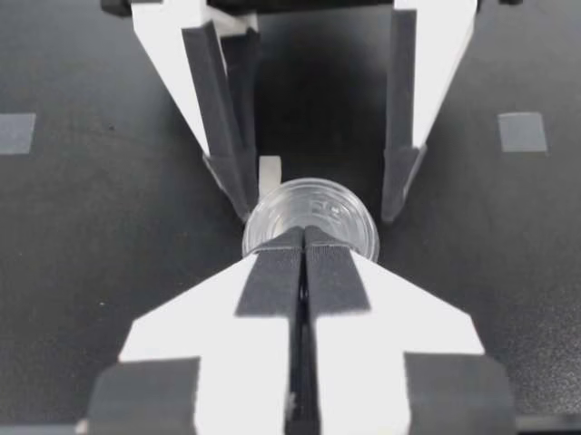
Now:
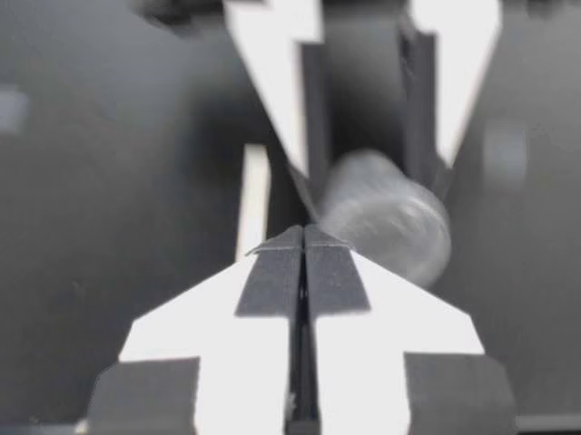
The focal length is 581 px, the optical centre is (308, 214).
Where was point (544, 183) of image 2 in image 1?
[566, 154]
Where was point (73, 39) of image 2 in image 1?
[71, 49]
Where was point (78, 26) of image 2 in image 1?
[74, 35]
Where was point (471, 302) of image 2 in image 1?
[497, 286]
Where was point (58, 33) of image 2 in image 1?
[55, 45]
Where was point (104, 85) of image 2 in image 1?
[107, 94]
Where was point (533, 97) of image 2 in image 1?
[549, 63]
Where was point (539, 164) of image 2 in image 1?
[560, 134]
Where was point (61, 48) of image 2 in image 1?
[59, 60]
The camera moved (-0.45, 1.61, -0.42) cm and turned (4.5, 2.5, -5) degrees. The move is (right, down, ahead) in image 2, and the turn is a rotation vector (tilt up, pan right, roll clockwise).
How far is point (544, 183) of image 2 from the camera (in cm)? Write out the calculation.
Match in image 1: (566, 154)
Lens distortion: small
Without the rotation = (566, 154) rotated by (-4.5, -2.5, 5) degrees = (538, 222)
Shift in y = 222 - 183 = 39 px
Pixels from centre = 222 - 214 = 8 px
Depth = (focal length * move down - pixels from centre * move ahead) / shift = (581 * 1.61 - 8 * (-0.42)) / 39 = (935.41 - (-3.36)) / 39 = 938.77 / 39 = 24.1 cm
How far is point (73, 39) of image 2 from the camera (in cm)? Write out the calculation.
Match in image 1: (71, 49)
Lens distortion: small
Without the rotation = (71, 49) rotated by (-4.5, -2.5, 5) degrees = (60, 74)
Shift in y = 74 - 39 = 35 px
Pixels from centre = 74 - 214 = -140 px
Depth = (focal length * move down - pixels from centre * move ahead) / shift = (581 * 1.61 - (-140) * (-0.42)) / 35 = (935.41 - 58.8) / 35 = 876.61 / 35 = 25.0 cm
